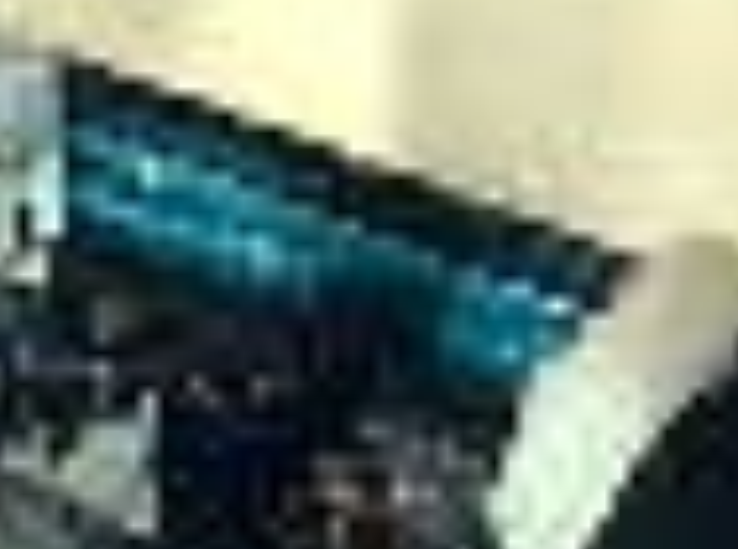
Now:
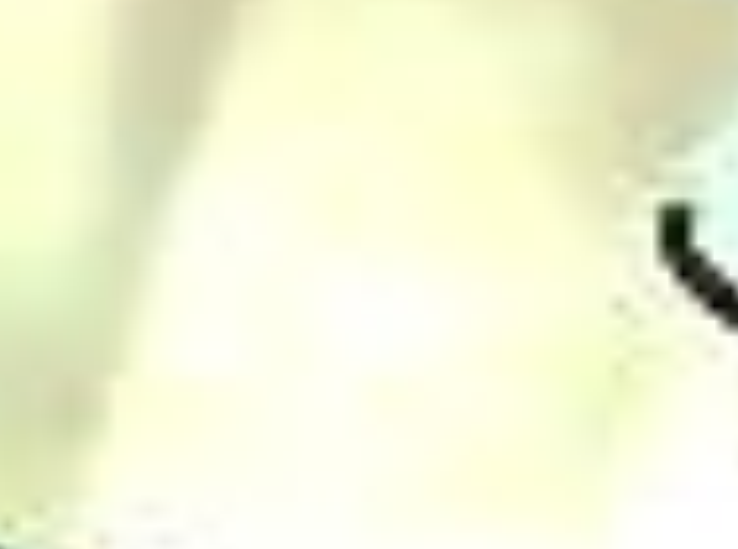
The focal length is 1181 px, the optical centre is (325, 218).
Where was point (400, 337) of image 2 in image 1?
out of view
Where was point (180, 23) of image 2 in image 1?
out of view
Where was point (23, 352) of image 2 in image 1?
[562, 17]
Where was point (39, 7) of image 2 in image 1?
out of view
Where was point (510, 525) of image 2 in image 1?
out of view
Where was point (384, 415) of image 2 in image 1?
out of view
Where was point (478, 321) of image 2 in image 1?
out of view
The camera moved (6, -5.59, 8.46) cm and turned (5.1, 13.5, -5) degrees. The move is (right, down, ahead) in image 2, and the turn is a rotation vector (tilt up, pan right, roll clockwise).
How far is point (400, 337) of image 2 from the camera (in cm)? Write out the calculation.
Same point in image 1: out of view, so can't triangulate
Depth ≈ 23.0 cm
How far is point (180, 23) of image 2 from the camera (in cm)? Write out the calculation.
Same point in image 1: out of view, so can't triangulate
Depth ≈ 22.0 cm
